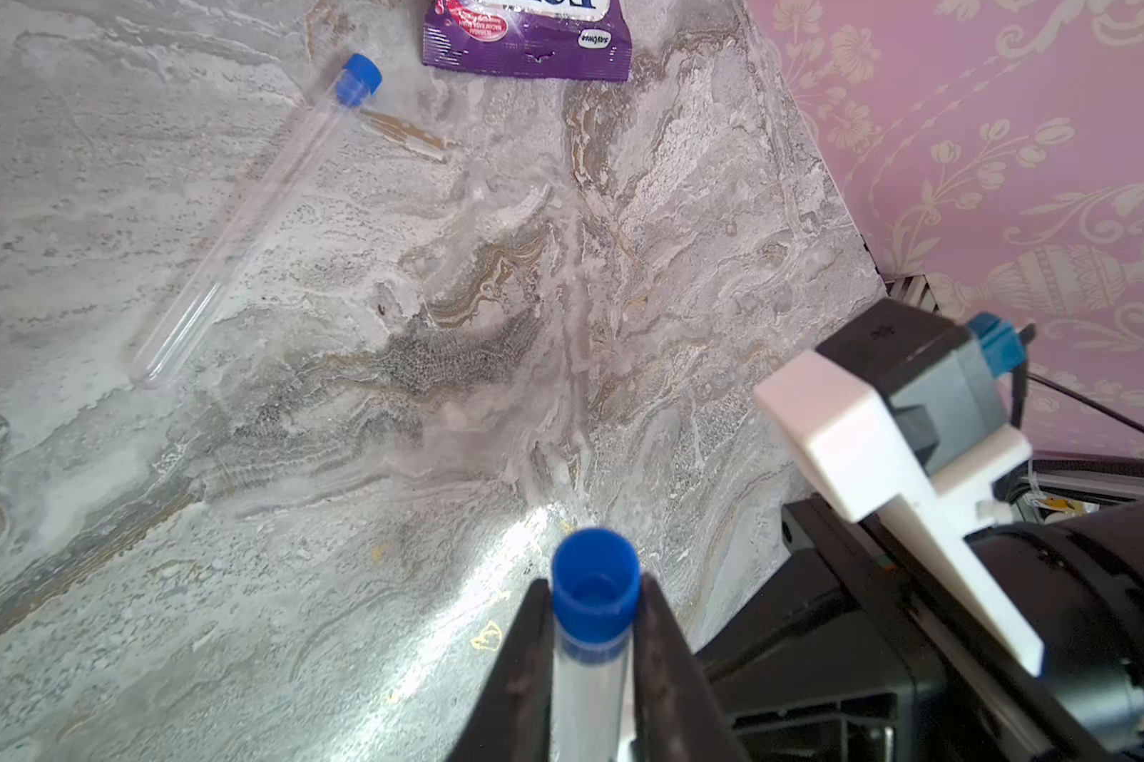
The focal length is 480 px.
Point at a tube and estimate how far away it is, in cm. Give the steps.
Position in the image: (183, 323)
Edge pixels: (139, 384), (367, 59)
Size in the image = √((367 − 139)² + (384 − 59)²) = 397 px
True size ≈ 16.0 cm
Distance from the camera = focal length × true size / size in the image = 480 × 16.0 / 397 = 19.3 cm
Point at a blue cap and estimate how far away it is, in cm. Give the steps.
Position in the image: (593, 558)
Edge pixels: (552, 586), (638, 586)
Size in the image = 638 − 552 = 86 px
True size ≈ 1.5 cm
Distance from the camera = focal length × true size / size in the image = 480 × 1.5 / 86 = 8.4 cm
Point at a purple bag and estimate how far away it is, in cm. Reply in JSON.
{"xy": [525, 18], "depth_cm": 26.3}
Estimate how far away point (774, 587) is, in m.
0.160
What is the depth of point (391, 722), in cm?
22.4
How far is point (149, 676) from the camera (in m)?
0.181
